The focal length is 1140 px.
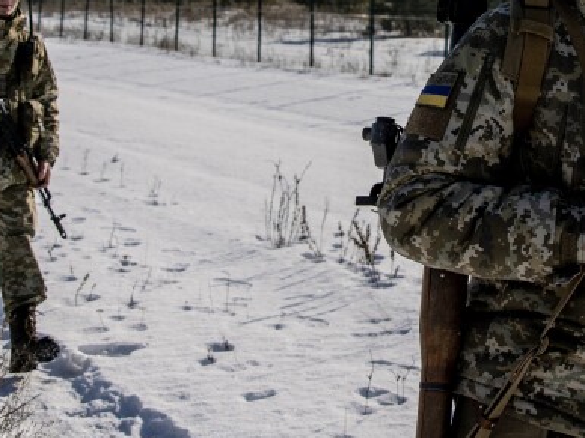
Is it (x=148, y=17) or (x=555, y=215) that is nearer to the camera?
(x=555, y=215)

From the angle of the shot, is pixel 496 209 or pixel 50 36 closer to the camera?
pixel 496 209

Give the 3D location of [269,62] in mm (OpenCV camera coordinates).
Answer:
(-467, -3131, 22663)

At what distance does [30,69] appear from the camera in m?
5.56

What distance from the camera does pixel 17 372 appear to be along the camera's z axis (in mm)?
5347

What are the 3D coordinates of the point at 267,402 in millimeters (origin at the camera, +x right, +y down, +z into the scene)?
(-108, 793, 4953)

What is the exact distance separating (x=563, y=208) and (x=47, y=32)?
119ft

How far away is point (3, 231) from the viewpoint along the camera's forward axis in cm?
553

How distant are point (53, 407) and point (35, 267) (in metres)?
0.85

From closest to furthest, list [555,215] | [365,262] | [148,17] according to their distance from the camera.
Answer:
[555,215] < [365,262] < [148,17]

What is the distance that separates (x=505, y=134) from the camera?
2.09 metres

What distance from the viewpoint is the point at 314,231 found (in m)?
8.24

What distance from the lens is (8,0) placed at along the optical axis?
5.36 m

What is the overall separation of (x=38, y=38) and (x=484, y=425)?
4.26m

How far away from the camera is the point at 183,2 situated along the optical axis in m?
43.2

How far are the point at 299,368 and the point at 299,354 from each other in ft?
0.66

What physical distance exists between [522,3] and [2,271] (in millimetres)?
3924

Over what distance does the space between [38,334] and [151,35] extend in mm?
28189

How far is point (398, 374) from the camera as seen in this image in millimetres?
5207

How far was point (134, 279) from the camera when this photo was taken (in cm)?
701

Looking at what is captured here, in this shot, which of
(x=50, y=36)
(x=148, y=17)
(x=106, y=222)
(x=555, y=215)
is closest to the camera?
(x=555, y=215)

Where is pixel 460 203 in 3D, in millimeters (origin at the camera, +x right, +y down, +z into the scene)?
(299, -27, 2033)
